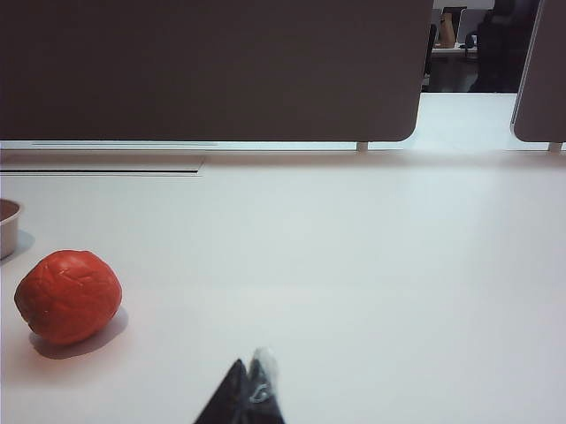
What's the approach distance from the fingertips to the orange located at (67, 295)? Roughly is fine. 162 mm
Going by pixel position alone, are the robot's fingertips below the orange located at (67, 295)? Yes
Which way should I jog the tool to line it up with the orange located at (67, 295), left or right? Left
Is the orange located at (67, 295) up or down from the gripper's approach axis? Down
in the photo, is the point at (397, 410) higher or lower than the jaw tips Lower
